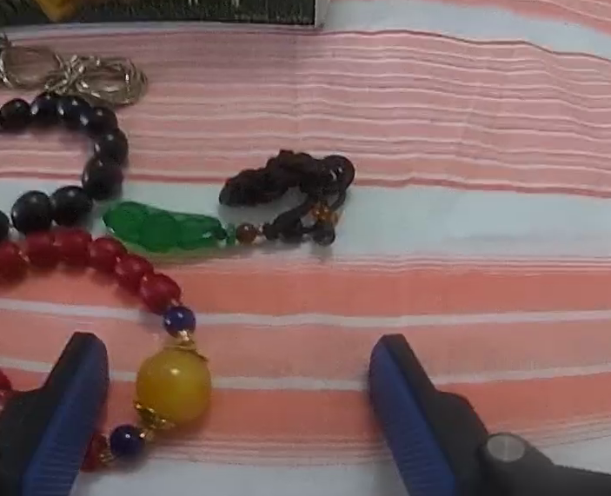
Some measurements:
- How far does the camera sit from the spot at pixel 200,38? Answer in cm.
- 19.8 centimetres
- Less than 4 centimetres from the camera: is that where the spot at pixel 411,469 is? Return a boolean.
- False
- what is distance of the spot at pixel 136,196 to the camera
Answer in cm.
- 15.1 centimetres
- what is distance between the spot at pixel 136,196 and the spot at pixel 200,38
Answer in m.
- 0.084 metres
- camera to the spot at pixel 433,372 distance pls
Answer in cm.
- 12.7 centimetres
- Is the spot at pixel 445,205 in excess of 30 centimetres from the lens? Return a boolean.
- False
